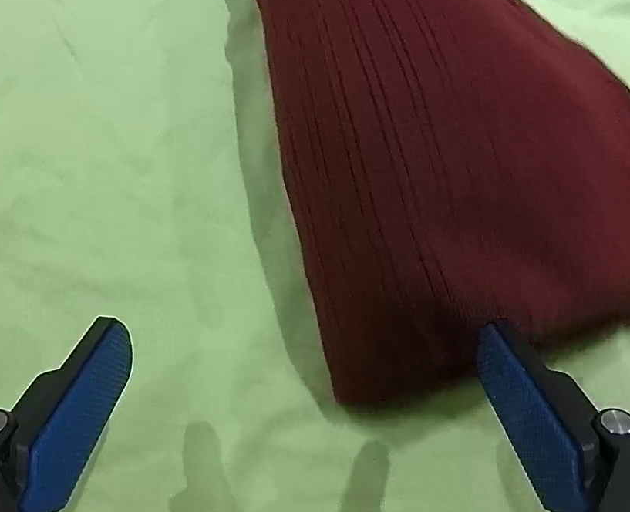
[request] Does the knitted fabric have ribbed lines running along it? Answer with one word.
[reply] Yes
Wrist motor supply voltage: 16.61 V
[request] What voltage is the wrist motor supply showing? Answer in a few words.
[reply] It reads 16.61 V.
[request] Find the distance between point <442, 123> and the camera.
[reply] Roughly 14.5 centimeters.
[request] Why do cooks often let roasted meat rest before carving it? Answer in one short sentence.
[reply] Resting helps the meat hold on to its juices when it is cut.
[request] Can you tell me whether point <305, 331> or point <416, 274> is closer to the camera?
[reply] The nearer one is point <416, 274>.
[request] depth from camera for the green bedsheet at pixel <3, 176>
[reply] Around 16.9 centimeters.
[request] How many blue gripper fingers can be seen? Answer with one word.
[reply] Two
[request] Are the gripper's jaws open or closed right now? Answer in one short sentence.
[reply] The gripper's jaws are open, with a wide gap between them.
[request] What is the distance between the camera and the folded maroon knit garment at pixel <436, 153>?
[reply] About 14.2 centimeters.
